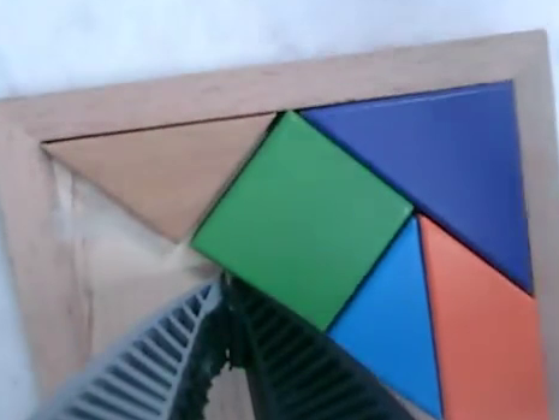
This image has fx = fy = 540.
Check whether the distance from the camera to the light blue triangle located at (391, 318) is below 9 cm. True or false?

False

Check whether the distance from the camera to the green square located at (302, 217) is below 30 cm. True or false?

True

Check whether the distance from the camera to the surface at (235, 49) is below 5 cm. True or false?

False

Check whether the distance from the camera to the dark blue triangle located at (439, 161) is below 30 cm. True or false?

True

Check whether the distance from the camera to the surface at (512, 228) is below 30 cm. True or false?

True

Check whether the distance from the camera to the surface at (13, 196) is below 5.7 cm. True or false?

False

